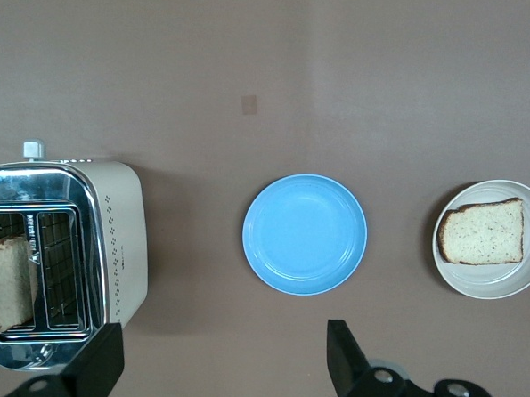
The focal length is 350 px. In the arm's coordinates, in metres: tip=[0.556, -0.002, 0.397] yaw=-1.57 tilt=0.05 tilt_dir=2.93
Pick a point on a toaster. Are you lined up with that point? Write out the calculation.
Toaster: pixel (77, 208)
Where the gripper would land: (246, 203)
Gap right in the image ≈ -0.184 m
Gap up in the image ≈ 0.023 m
Image right, in the arm's axes = (cos(yaw), sin(yaw)) = (cos(-1.57), sin(-1.57)) = (0.001, -1.000)
Image up, in the arm's axes = (-sin(yaw), cos(yaw)) = (1.000, 0.001)
Move = gap right * image right + gap up * image up = -0.184 * (0.001, -1.000) + 0.023 * (1.000, 0.001) = (0.023, 0.184) m
New position = tip + move = (0.556, -0.002) + (0.023, 0.184) = (0.579, 0.182) m
Distance to move = sqrt(0.023^2 + 0.184^2) = 0.185 m
Lined up (within 0.02 m)? 0.185 >= 0.02, so no
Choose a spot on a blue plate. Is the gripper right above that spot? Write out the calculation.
Blue plate: pixel (305, 228)
Where the gripper would land: (246, 203)
Gap right in the image ≈ 0.095 m
Gap up in the image ≈ -0.042 m
Image right, in the arm's axes = (cos(yaw), sin(yaw)) = (cos(-1.57), sin(-1.57)) = (0.001, -1.000)
Image up, in the arm's axes = (-sin(yaw), cos(yaw)) = (1.000, 0.001)
Move = gap right * image right + gap up * image up = 0.095 * (0.001, -1.000) + (-0.042) * (1.000, 0.001) = (-0.042, -0.095) m
New position = tip + move = (0.556, -0.002) + (-0.042, -0.095) = (0.514, -0.097) m
Distance to move = sqrt((-0.042)^2 + (-0.095)^2) = 0.104 m
Lined up (within 0.02 m)? 0.104 >= 0.02, so no
